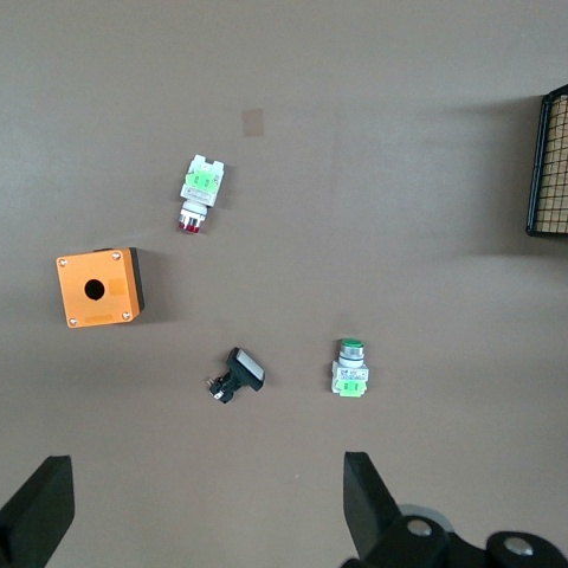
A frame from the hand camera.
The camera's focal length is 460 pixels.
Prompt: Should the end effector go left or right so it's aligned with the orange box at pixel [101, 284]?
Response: left

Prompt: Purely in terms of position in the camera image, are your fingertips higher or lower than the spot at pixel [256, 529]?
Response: higher

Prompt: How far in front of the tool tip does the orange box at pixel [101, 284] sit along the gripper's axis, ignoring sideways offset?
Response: 33.7 cm

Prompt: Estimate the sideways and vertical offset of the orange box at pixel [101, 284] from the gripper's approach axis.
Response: 14.1 cm left and 3.8 cm up

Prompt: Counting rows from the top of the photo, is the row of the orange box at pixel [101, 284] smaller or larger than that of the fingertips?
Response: smaller

